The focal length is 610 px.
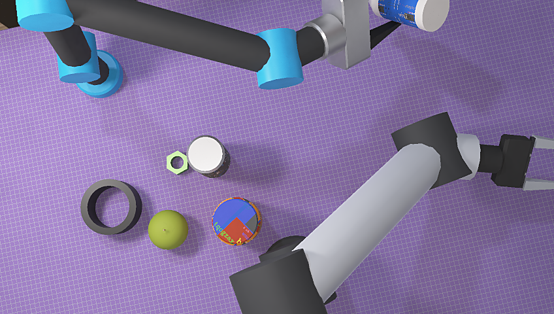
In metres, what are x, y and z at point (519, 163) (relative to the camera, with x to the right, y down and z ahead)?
(0.409, 0.010, 1.032)

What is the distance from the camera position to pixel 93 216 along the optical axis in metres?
1.129

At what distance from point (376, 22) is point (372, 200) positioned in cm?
44.6

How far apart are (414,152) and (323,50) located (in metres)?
0.223

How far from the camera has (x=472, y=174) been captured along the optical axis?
101.5 centimetres

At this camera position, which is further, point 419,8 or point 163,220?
point 163,220

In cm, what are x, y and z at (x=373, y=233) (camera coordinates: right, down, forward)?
(13.5, 10.7, 85.5)

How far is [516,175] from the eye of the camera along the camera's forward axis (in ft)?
3.412

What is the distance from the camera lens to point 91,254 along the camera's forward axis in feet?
3.750

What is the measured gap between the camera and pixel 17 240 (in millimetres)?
1147

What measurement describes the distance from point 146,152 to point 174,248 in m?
0.193

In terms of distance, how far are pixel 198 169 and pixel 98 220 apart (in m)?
0.246

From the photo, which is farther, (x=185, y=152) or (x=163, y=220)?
(x=185, y=152)

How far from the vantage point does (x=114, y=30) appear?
79.5 centimetres

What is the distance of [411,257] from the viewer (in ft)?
3.733

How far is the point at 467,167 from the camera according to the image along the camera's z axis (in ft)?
3.284

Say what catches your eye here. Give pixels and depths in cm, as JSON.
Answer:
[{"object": "jar", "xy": [236, 221], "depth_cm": 101.4}, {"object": "can", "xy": [208, 156], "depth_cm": 103.7}, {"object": "nut", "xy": [171, 159], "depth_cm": 114.2}]

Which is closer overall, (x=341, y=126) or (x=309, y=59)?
(x=309, y=59)
